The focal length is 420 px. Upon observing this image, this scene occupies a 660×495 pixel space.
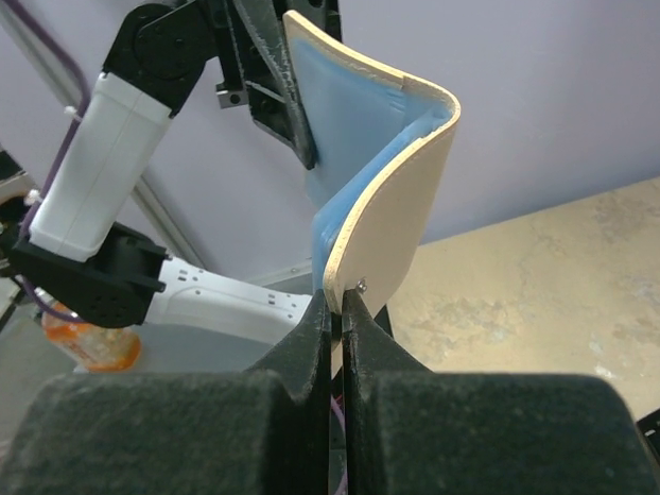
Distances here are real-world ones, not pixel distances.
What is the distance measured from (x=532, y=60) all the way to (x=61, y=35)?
66.5 centimetres

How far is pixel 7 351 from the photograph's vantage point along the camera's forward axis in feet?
8.401

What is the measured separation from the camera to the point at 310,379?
72 millimetres

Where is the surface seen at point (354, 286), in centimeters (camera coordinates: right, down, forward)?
(0.9, 1.4, 14.6)

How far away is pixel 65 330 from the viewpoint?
0.693 metres

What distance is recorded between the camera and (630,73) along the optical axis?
2.090ft

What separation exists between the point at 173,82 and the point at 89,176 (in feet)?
0.356

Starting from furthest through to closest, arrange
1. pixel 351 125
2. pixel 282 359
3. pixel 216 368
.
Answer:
1. pixel 216 368
2. pixel 351 125
3. pixel 282 359

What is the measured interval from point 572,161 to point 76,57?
31.59 inches

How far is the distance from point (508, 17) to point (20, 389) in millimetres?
2775

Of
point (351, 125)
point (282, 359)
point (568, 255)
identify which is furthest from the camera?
point (568, 255)

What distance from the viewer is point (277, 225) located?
2.585 ft

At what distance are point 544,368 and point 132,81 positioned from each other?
0.559 meters

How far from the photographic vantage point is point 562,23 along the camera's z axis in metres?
0.585

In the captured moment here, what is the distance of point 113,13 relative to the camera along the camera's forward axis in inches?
21.81

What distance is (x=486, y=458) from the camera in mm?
30

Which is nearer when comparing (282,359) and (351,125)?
(282,359)

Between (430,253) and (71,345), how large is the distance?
646 mm

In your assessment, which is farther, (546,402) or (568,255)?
(568,255)

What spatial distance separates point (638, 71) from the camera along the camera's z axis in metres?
0.636

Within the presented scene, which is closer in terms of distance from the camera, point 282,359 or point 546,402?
point 546,402

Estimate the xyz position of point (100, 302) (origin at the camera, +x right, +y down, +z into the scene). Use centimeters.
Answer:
(-22.3, 5.3, 40.7)

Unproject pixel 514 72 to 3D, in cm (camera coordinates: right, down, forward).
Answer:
(27.9, -26.4, 62.3)
